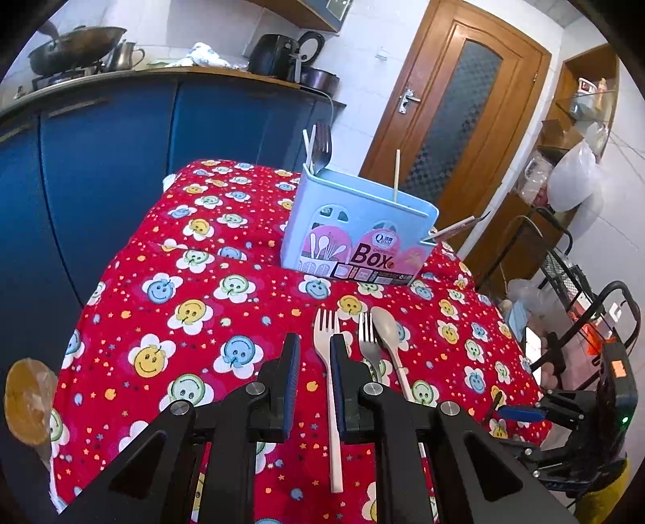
How far would I have to move to get from the pale blue plastic utensil box located at x=363, y=226 to the point at x=179, y=306 in a straight line, in meters? Digits only. Answer: 0.200
Any idea how far the beige plastic spoon located at x=389, y=335 is from the grey metal fork located at x=368, y=343, in meters? Digits only. Answer: 0.024
Measure the point at x=260, y=408 to the point at x=395, y=424, straight line. [meters] Digits only. Answer: 0.042
Let me know the depth of the grey metal fork located at x=368, y=343. [meters] Digits only. Answer: 0.237
Okay, the beige plastic spoon located at x=389, y=335 versus the point at x=395, y=424: which one's closer to the camera? Answer: point at x=395, y=424
Who is nearer to the camera, the pale blue plastic utensil box located at x=363, y=226 or the point at x=164, y=354? Answer: point at x=164, y=354
